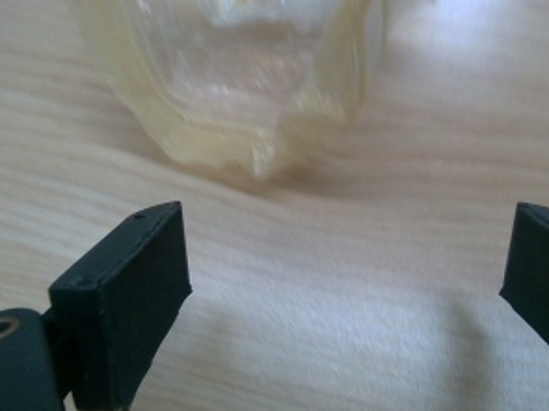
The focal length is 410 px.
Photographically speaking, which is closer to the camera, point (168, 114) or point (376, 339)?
point (376, 339)

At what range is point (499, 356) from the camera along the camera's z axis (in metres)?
0.104

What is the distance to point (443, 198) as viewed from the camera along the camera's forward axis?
131 millimetres

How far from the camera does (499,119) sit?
0.483ft

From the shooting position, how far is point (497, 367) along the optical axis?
102 millimetres

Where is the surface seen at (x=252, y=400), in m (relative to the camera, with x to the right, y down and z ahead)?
(-0.005, 0.050, 0.105)

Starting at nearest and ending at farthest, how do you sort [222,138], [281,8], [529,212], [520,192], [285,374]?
1. [529,212]
2. [285,374]
3. [520,192]
4. [222,138]
5. [281,8]

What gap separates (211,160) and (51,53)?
0.103m

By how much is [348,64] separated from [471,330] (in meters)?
0.083

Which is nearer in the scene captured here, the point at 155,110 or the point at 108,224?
the point at 108,224

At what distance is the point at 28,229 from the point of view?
0.139m

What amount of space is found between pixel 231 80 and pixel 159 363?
11.2cm

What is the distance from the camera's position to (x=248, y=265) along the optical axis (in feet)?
0.411

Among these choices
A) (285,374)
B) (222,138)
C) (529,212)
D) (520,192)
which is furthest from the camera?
(222,138)

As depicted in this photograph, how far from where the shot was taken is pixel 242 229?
0.433 ft

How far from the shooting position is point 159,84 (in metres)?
0.172

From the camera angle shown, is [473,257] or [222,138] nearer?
[473,257]

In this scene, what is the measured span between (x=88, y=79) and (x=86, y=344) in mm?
145

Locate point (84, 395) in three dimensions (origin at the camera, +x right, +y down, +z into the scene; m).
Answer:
(-0.030, 0.030, 0.067)

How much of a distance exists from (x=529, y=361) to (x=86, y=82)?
18.9cm

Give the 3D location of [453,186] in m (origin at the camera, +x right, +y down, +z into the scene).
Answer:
(0.061, -0.006, 0.133)

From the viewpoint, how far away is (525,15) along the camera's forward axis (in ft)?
0.592

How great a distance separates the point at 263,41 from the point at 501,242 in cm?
13.0
